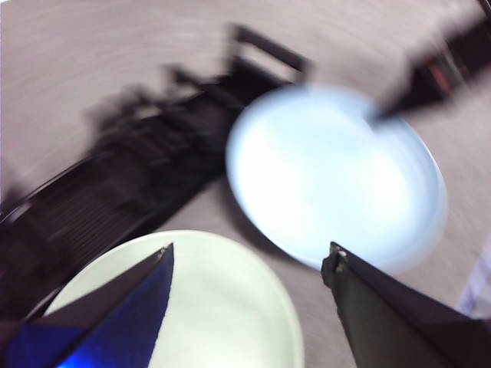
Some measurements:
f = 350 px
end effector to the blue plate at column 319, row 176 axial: 25.0 cm.
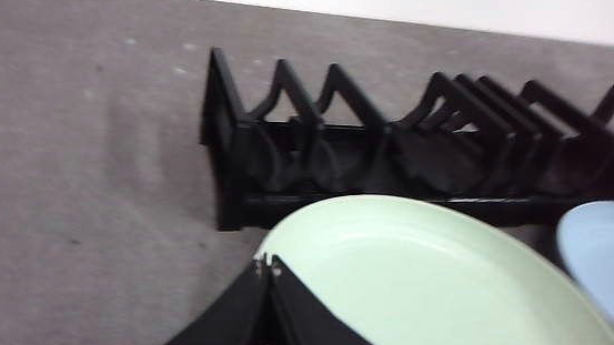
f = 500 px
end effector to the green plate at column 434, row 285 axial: 15.4 cm.
